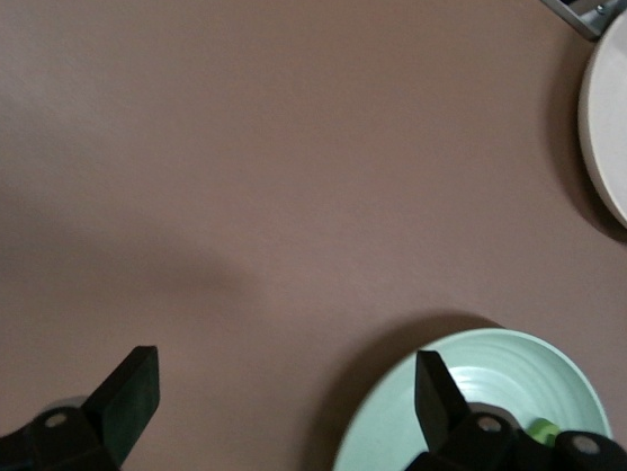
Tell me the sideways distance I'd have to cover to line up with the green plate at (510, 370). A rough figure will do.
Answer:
14 cm to the right
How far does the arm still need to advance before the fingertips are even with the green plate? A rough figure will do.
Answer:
~12 cm
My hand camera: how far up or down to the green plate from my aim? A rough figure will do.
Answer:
6 cm down
